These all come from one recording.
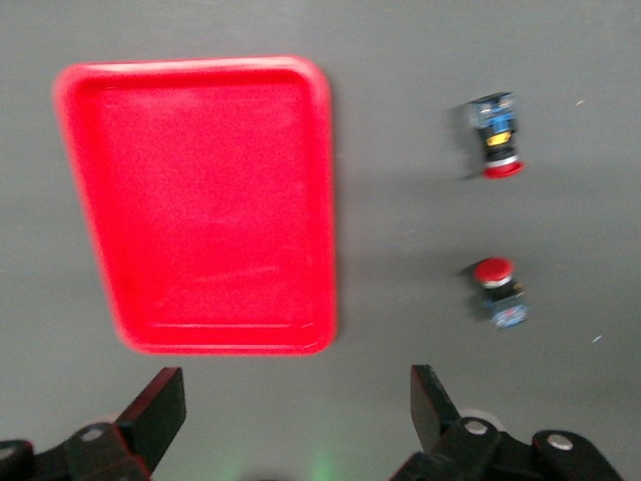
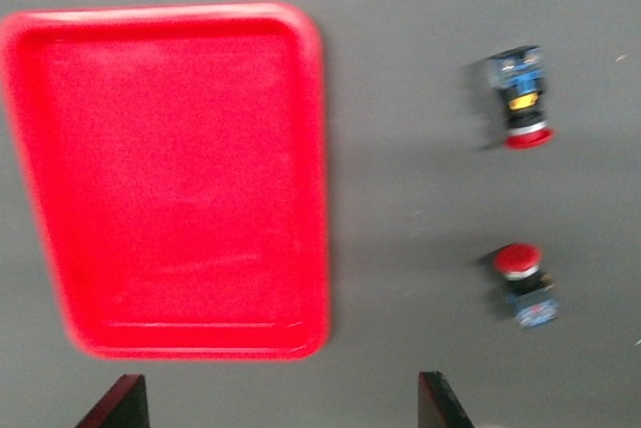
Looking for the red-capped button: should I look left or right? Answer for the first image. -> right
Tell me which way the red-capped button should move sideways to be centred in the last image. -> left
